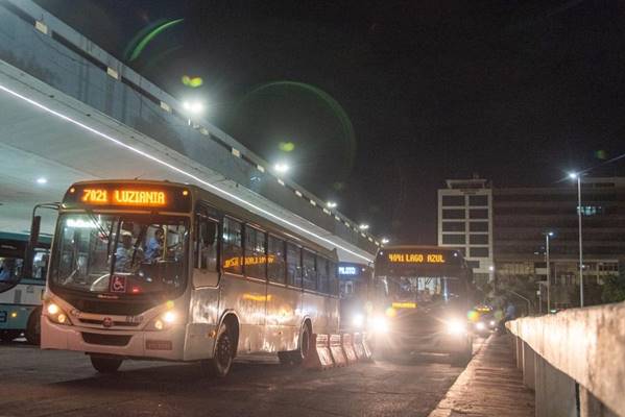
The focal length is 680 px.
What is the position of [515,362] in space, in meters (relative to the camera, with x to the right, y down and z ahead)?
(6.01, 4.55, 20.01)

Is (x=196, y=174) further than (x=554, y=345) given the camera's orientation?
Yes

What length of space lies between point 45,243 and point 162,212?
390 inches

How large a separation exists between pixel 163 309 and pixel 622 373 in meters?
7.97

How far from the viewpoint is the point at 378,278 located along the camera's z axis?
1995 centimetres

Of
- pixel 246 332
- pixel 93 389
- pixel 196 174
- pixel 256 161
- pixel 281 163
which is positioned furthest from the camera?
pixel 281 163

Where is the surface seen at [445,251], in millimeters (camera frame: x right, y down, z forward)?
(3858, 1261, 19731)

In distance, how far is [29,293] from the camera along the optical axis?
61.1ft

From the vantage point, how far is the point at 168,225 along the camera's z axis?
10.3m

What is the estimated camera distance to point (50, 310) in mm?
10080

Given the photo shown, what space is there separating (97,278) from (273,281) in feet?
14.9

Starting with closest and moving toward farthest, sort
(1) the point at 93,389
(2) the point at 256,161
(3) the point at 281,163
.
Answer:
(1) the point at 93,389 → (2) the point at 256,161 → (3) the point at 281,163

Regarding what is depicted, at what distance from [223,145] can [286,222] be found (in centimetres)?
1055

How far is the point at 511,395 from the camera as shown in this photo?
37.4 feet

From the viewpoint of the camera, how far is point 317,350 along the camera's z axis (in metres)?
14.7

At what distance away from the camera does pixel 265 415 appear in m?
7.80

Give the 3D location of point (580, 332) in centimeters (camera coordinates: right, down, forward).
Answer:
(145, 67, 366)

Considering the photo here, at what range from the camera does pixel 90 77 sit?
14.2 meters

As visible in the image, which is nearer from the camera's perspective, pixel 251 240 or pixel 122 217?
pixel 122 217

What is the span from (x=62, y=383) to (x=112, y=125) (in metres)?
6.99

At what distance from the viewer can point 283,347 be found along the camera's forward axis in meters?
14.5

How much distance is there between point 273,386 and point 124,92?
812cm

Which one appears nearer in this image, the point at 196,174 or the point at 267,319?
the point at 267,319
